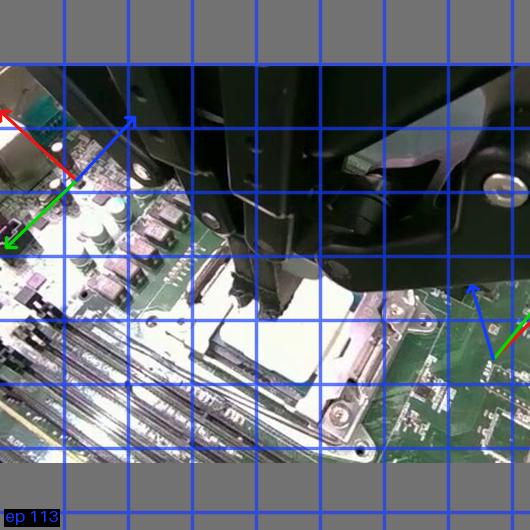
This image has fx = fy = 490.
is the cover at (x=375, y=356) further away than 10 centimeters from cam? Yes
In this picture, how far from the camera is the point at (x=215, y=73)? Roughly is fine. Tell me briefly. The camera depth at the point at (x=215, y=73) is 8 centimeters.
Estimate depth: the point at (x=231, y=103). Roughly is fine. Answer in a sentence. In this image, the depth of the point at (x=231, y=103) is roughly 7 centimeters.
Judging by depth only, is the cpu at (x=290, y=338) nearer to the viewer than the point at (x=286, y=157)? No
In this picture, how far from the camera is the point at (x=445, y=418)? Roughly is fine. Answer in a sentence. In camera coordinates, the point at (x=445, y=418) has a depth of 18 centimeters.
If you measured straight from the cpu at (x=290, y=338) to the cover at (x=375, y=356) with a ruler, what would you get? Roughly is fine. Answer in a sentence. From the cpu at (x=290, y=338) to the cover at (x=375, y=356) it is 3 centimeters.
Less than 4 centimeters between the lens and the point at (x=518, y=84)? No
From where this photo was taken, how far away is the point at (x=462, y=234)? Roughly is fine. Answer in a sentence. Measured from the camera, the point at (x=462, y=234) is 8 centimeters away.
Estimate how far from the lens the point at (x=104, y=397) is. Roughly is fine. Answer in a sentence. The estimated depth of the point at (x=104, y=397) from the camera is 19 centimeters.
